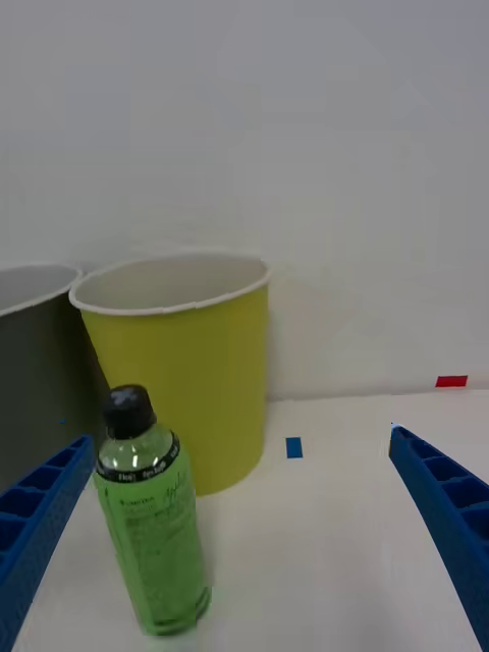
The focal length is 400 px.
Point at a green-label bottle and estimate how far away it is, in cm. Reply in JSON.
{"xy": [153, 530], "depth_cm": 25.8}
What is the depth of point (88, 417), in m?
0.486
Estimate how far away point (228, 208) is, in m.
0.483
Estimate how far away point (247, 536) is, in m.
0.387
